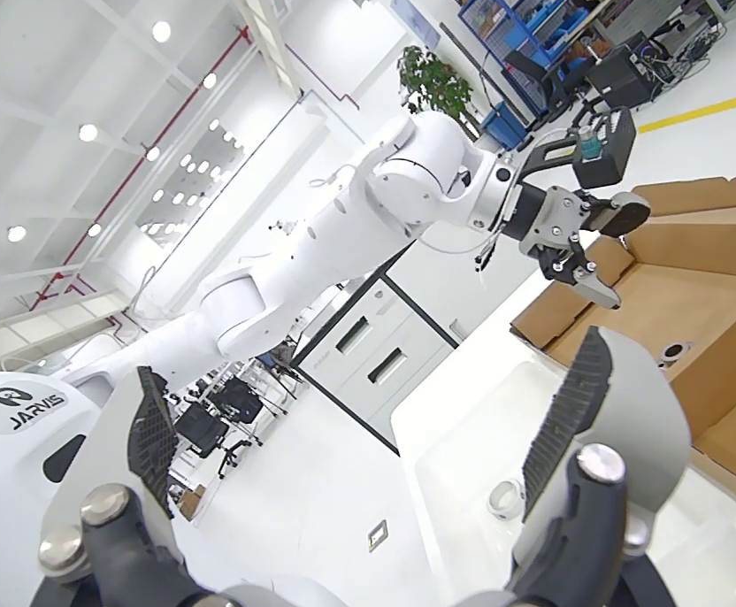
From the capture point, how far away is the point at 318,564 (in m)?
2.190

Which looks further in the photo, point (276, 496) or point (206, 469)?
point (206, 469)

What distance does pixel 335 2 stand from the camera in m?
5.799

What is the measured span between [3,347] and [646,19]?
750.8cm

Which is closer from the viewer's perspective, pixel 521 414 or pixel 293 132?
pixel 521 414

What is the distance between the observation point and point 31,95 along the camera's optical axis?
378.7 cm

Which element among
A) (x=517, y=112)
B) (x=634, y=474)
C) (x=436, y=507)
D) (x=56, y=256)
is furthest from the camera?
(x=56, y=256)

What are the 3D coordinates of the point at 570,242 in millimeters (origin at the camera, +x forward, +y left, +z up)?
(423, -198, 60)

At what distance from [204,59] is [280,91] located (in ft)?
3.236

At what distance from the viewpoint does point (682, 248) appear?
540mm

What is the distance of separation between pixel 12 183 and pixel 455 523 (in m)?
5.435

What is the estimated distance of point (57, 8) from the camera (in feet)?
11.248

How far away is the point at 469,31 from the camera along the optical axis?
4.131m

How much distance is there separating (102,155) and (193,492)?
3992mm

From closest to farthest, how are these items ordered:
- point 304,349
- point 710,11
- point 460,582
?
1. point 460,582
2. point 304,349
3. point 710,11

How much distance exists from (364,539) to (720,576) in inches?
80.42

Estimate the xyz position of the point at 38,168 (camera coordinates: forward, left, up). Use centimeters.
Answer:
(443.6, 338.4, 136.9)

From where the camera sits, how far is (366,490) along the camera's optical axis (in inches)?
94.05

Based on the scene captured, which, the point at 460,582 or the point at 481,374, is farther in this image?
the point at 481,374

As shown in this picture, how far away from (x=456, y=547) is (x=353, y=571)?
1.717 m

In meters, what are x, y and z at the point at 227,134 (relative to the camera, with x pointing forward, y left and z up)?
(6.059, 1.963, 2.278)

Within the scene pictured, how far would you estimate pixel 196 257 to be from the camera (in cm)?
602.9

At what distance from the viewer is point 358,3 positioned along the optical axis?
227.28 inches
